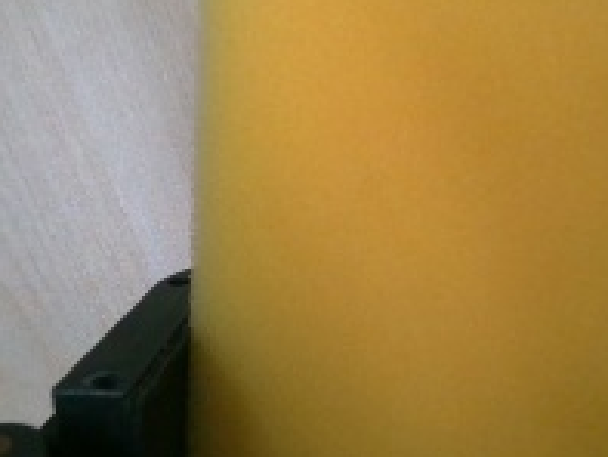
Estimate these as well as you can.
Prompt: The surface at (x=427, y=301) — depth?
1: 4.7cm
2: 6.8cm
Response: 2: 6.8cm

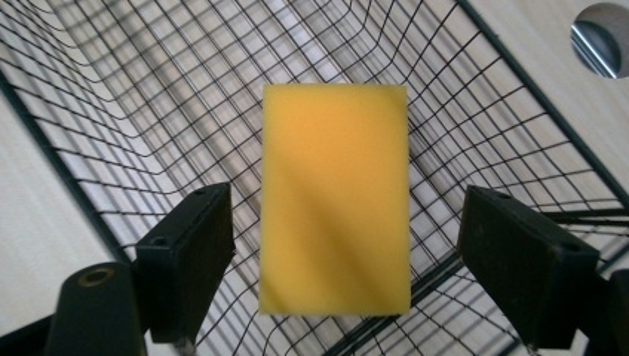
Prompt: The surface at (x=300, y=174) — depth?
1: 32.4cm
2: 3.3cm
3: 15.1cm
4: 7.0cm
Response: 3: 15.1cm

